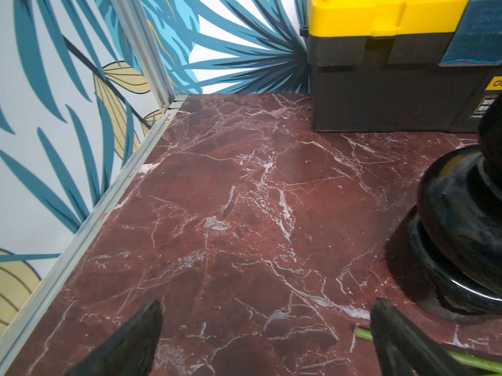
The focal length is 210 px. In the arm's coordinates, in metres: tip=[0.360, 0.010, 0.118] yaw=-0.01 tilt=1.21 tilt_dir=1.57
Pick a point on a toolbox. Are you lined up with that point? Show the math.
Toolbox: pixel (413, 64)
Spot straight below the gripper: (268, 346)
Offset right in the image ≈ 0.172 m
Offset up in the image ≈ 0.236 m
Image right, in the arm's axes = (cos(yaw), sin(yaw)) = (cos(-0.01), sin(-0.01)) = (1.000, -0.010)
Image up, in the arm's axes = (-sin(yaw), cos(yaw)) = (0.010, 1.000)
Move = offset right * image right + offset up * image up = 0.172 * (1.000, -0.010) + 0.236 * (0.010, 1.000) = (0.174, 0.234) m
Target = tip + move = (0.360, 0.010) + (0.174, 0.234) = (0.534, 0.244) m
Distance to move = sqrt(0.174^2 + 0.234^2) = 0.292 m
Lined up (within 0.02 m)? 0.292 >= 0.02, so no
